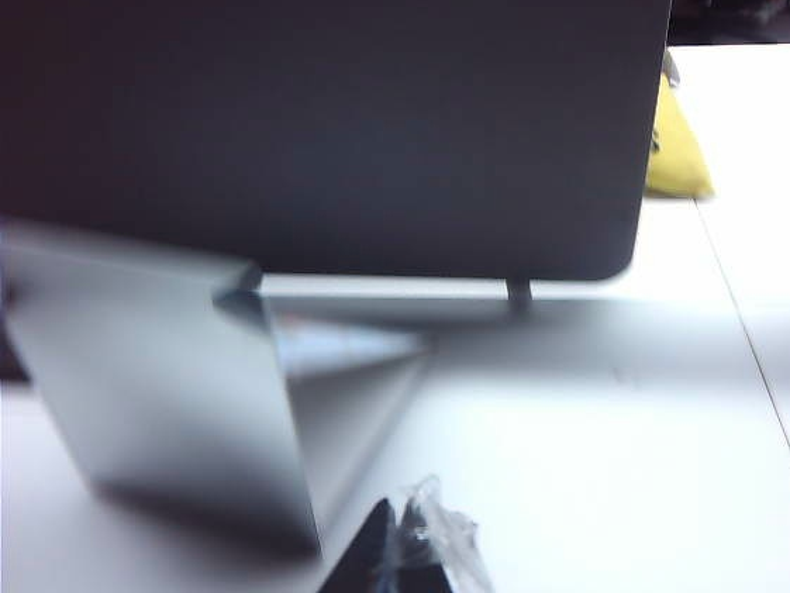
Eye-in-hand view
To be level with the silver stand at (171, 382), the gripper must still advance 0.20 metres.
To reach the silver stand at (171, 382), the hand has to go left.
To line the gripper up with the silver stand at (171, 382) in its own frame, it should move 0.16 metres left and 0.17 metres down.
